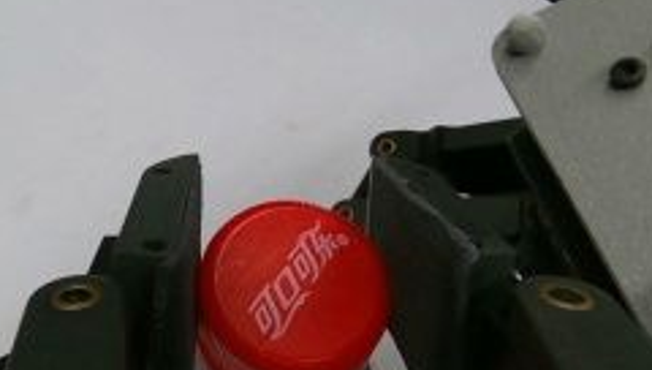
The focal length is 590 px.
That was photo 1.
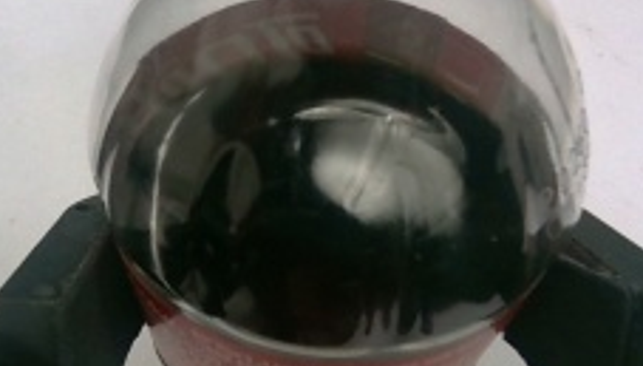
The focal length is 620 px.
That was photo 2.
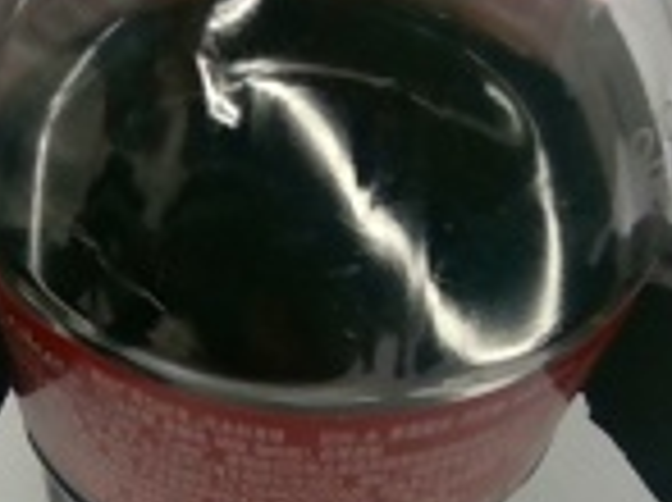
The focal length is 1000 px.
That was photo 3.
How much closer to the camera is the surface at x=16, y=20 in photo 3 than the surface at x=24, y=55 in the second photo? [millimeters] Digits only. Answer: 180
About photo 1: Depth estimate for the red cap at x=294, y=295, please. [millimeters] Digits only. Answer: 92
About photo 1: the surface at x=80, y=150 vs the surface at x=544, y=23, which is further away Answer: surface at x=80, y=150
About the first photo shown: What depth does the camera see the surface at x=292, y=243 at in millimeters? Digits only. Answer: 97
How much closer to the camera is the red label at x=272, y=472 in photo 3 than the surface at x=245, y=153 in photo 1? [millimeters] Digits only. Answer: 251
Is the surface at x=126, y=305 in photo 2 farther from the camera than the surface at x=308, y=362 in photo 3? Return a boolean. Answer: true
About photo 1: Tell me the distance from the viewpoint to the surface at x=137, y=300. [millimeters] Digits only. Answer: 77
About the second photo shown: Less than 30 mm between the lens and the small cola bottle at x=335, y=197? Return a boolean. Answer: false
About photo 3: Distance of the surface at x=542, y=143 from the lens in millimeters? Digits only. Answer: 70
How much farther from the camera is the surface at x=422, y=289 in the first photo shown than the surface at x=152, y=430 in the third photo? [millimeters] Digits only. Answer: 21
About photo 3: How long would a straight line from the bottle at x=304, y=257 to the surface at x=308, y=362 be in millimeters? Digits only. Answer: 7
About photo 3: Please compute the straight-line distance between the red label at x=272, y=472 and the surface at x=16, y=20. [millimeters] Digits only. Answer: 38
